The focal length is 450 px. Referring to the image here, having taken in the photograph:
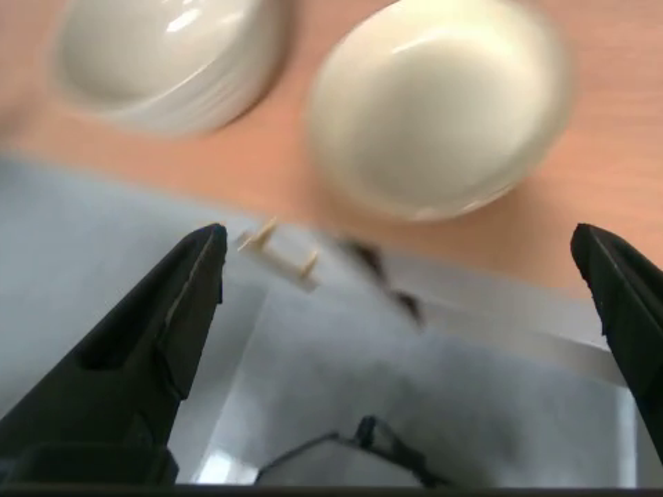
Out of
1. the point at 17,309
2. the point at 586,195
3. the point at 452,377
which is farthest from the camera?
the point at 452,377

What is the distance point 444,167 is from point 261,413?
95.4cm

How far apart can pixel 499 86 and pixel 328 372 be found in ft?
2.87

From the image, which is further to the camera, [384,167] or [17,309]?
[17,309]

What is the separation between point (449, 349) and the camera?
3.070 feet

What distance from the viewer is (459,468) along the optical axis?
34.26 inches

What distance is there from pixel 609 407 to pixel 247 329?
765 mm

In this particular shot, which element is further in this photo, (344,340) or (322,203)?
(344,340)

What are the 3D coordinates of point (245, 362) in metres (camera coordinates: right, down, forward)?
(-0.207, 0.280, 1.124)

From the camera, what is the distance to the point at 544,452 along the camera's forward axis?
81.2cm

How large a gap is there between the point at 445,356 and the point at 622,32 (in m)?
0.77

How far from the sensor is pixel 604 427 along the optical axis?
77.9cm

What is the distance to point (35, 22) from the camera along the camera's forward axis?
0.53 m

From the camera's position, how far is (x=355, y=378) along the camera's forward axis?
100.8 centimetres

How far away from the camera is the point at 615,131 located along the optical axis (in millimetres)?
242

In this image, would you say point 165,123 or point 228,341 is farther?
point 228,341

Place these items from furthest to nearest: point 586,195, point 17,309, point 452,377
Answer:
point 452,377 → point 17,309 → point 586,195

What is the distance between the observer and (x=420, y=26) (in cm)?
28.3

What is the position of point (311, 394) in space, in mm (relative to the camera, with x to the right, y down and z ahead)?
(-43, 336, 1043)

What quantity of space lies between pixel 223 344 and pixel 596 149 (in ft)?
3.06

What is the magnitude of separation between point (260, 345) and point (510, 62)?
97.6 cm

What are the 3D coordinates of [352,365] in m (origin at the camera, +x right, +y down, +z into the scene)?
(0.052, 0.265, 1.020)

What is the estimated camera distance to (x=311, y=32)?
0.35 m
